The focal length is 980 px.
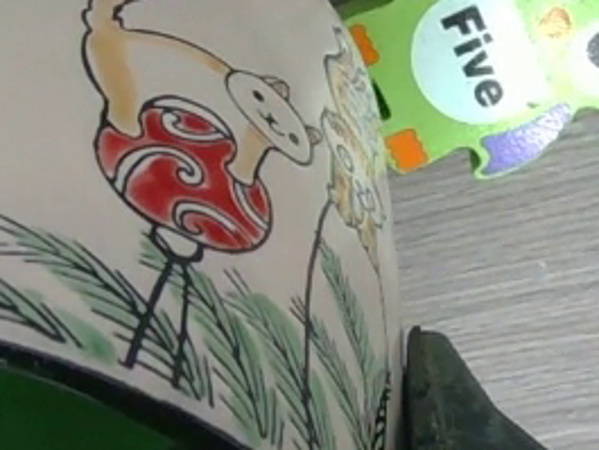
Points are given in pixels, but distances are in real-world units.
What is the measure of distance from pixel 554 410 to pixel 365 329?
168 mm

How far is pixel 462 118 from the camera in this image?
0.207 meters

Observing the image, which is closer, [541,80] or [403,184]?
[541,80]

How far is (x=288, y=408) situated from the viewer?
0.283ft

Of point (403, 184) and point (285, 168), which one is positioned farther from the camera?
point (403, 184)

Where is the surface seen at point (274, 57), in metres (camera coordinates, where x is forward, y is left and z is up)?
(0.132, 0.003, 0.022)

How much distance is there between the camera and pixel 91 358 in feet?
0.249

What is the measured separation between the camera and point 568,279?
0.242 m

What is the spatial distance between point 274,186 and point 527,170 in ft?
0.444

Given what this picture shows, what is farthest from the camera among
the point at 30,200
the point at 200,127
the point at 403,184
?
the point at 403,184

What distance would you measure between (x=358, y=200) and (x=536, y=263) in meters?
0.126

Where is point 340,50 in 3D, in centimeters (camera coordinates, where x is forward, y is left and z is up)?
(15.8, -0.7, 2.8)

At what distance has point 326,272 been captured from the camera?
106mm

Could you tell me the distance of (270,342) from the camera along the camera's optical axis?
90 mm

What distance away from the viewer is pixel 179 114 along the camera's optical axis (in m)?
0.107

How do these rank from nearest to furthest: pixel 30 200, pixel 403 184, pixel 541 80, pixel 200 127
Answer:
pixel 30 200, pixel 200 127, pixel 541 80, pixel 403 184

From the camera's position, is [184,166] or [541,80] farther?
[541,80]

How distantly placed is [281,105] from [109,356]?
0.055m

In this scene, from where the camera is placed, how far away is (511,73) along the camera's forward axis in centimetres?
20.1

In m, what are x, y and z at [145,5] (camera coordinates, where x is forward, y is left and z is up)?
(0.123, 0.019, 0.027)

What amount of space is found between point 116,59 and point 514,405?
0.182 meters

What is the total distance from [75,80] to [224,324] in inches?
1.32

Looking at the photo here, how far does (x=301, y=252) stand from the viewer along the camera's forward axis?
0.104 m
